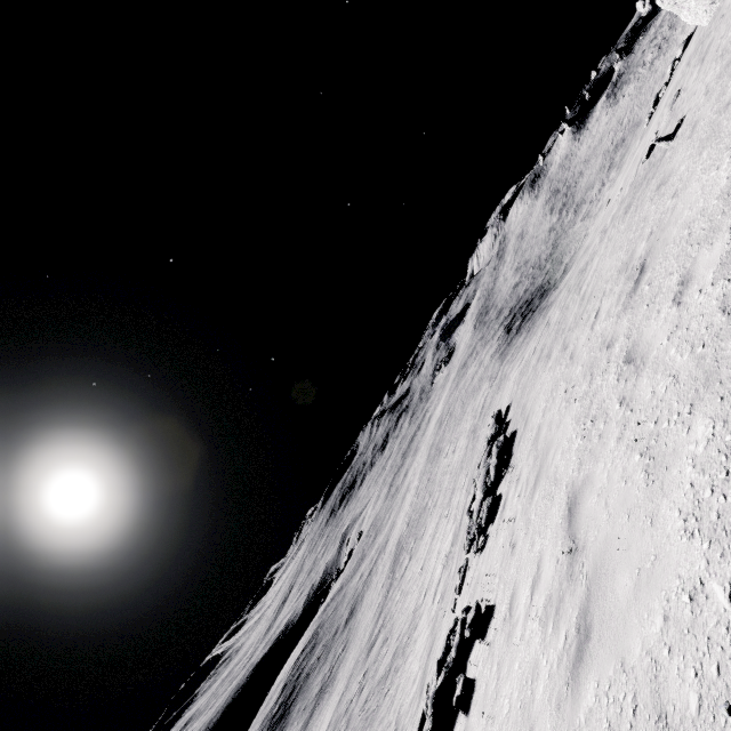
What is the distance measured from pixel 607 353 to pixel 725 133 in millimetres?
3534

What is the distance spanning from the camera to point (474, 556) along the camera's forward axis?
10781 millimetres

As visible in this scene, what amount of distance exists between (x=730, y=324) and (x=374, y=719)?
88.7 feet

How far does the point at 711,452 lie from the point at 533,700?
3.16m

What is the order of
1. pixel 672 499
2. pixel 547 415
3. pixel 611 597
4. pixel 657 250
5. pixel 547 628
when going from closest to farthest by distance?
pixel 672 499, pixel 611 597, pixel 547 628, pixel 657 250, pixel 547 415

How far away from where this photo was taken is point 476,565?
10.5m

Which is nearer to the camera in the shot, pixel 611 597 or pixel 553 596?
pixel 611 597

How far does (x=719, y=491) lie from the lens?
91.1 inches

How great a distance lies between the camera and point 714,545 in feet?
7.07

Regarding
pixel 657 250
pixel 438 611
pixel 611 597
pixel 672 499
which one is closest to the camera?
pixel 672 499

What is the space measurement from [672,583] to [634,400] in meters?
2.45

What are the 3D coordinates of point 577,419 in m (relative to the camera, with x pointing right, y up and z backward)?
(3.57, -0.91, -6.16)

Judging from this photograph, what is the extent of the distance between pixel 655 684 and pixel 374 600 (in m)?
45.4

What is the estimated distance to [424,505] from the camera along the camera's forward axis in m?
37.7

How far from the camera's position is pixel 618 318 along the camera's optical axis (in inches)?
258

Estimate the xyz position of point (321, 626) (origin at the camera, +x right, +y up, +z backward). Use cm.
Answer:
(-729, -4329, -6062)

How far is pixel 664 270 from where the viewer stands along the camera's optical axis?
5305 millimetres

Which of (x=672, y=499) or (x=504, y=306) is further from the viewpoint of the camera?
(x=504, y=306)

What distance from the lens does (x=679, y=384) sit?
3418mm

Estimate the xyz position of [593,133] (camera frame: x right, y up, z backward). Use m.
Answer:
(45.63, 46.54, -73.19)

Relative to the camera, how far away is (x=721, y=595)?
1959 mm

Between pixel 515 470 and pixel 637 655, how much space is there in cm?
794

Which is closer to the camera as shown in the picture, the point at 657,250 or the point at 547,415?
the point at 657,250
